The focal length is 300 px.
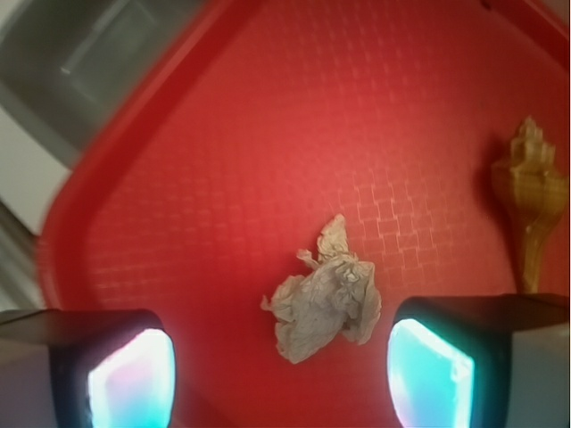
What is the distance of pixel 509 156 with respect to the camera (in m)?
0.13

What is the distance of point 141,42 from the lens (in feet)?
0.57

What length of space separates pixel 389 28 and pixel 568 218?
13.8 centimetres

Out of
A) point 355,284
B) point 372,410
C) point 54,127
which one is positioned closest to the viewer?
point 355,284

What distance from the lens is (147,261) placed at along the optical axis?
0.16 meters

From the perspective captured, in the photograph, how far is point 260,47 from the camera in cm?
16.1

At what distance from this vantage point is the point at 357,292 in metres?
0.10

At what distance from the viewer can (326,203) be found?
15.0cm

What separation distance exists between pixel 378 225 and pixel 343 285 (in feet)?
0.19

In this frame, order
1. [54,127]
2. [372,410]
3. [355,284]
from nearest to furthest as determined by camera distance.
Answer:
[355,284], [372,410], [54,127]

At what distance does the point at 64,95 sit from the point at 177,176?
0.10m

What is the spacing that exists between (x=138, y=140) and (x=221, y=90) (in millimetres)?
53

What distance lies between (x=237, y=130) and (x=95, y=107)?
94 millimetres

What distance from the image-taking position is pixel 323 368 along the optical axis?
0.14 metres

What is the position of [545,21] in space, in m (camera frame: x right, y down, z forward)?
(0.154, -0.110, 0.137)

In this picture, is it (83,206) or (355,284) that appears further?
(83,206)

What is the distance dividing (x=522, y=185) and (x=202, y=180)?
150 mm

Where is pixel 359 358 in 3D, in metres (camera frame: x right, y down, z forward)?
(0.043, 0.069, 0.142)

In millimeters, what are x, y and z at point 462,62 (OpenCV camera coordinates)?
(103, -84, 149)

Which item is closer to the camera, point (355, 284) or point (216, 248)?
point (355, 284)

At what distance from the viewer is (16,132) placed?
179 millimetres

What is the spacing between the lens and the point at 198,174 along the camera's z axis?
0.519 feet

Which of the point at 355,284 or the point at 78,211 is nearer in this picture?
the point at 355,284
